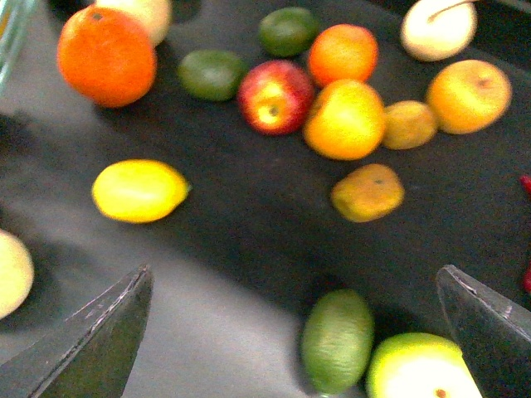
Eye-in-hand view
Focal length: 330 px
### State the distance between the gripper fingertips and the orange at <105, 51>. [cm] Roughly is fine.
32 cm.

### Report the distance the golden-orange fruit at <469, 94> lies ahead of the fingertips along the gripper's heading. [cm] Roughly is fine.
Estimated 28 cm.

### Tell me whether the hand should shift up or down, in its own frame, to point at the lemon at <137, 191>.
Go down.

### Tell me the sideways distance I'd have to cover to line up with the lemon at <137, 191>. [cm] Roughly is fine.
It comes to 12 cm to the left.

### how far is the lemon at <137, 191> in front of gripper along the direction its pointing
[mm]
184 mm from the fingertips.

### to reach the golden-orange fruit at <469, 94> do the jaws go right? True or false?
True

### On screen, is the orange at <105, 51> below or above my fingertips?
The orange at <105, 51> appears above the fingertips in the camera image.

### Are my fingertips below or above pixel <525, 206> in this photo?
In the photo, the fingertips are below pixel <525, 206>.

